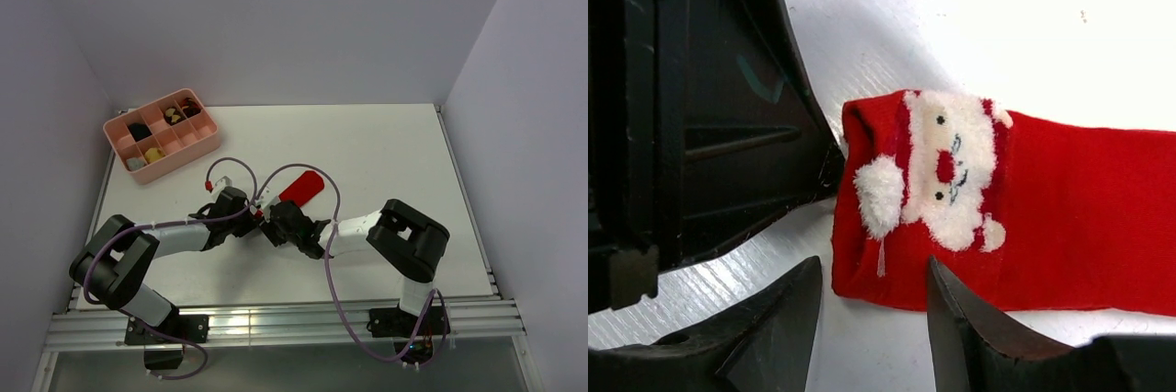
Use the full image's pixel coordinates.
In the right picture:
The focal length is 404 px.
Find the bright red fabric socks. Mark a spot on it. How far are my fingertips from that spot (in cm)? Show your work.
Where the fingertips would meet: pixel (871, 269), depth ~ 14.9 cm
Bright red fabric socks: pixel (1083, 211), depth ~ 15.7 cm
Ahead = object depth - fingertip depth = 15.7 - 14.9 = 0.8 cm
Right of the fingertips ~ 8.3 cm
Down from the fingertips ~ -2.1 cm
Straight-line distance = sqrt(ahead**2 + right**2 + down**2) = sqrt(0.8**2 + 8.3**2 + (-2.1)**2) = 8.6 cm
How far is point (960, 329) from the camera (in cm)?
8.3
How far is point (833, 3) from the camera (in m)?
0.16
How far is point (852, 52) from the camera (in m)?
0.16
